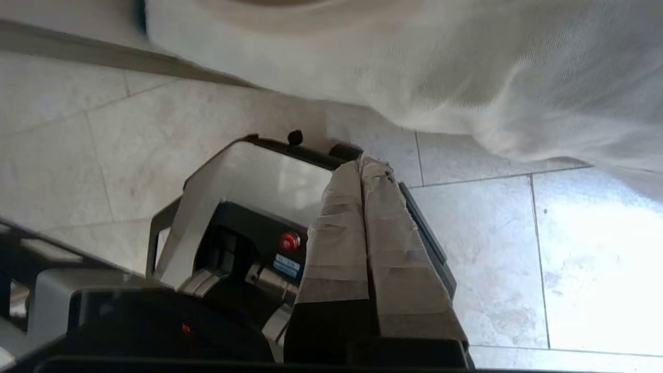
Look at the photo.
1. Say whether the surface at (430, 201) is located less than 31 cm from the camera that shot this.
no
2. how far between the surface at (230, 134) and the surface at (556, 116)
Best guess: 73.2 cm.
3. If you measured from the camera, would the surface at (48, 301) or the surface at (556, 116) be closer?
The surface at (556, 116) is the nearer one.
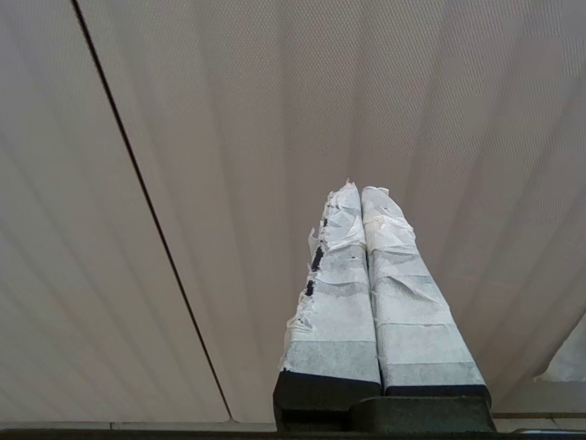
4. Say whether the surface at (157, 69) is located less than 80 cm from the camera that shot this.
yes
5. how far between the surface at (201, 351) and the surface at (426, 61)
Best guess: 82.8 cm.
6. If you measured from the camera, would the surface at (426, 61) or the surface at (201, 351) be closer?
The surface at (426, 61) is the nearer one.
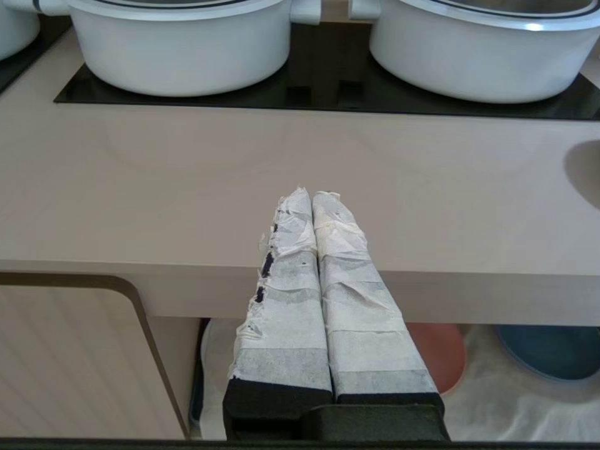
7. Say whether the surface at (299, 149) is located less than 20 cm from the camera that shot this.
no
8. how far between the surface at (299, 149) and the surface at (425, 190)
Best guess: 15.4 cm.
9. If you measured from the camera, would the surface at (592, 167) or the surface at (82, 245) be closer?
The surface at (82, 245) is the nearer one.
